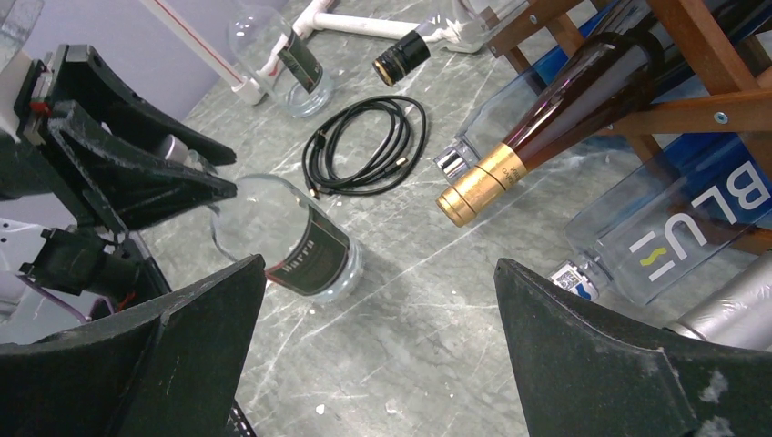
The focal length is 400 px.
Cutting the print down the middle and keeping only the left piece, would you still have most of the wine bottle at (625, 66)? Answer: no
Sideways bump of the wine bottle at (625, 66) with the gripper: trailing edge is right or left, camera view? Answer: left
